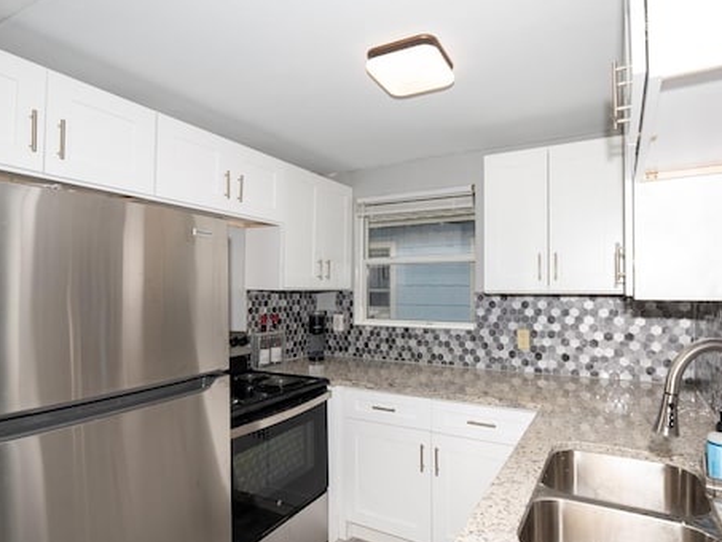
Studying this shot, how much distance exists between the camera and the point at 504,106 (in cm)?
203

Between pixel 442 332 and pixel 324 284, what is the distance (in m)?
0.88

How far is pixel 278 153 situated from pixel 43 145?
1516 mm

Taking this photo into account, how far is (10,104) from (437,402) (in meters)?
2.00

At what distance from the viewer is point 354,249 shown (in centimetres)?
324

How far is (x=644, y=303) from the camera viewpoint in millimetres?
2167

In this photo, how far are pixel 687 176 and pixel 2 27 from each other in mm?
2342

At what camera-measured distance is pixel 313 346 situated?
10.5ft

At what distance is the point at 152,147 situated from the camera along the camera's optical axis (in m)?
1.90

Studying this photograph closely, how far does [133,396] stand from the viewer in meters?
1.40

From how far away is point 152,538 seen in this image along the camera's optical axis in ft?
4.55

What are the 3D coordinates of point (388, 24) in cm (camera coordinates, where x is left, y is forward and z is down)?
(-10, 146, -85)

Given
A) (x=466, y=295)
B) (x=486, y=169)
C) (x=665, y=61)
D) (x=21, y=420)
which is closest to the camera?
(x=665, y=61)

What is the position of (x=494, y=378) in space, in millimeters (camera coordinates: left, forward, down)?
(-807, 2380, 642)

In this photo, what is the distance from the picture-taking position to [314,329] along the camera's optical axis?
315cm

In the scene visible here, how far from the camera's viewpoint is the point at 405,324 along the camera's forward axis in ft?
9.73

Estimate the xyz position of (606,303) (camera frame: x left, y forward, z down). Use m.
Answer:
(-1.44, 2.25, 0.19)

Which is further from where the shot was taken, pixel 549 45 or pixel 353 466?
pixel 353 466

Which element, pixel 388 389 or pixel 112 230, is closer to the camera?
pixel 112 230

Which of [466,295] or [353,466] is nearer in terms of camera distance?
[353,466]

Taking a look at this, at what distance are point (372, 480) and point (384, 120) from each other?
1.98m

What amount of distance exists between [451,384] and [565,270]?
0.87 metres

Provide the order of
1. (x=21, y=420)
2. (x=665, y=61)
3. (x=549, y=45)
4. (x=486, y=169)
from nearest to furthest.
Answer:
(x=665, y=61), (x=21, y=420), (x=549, y=45), (x=486, y=169)
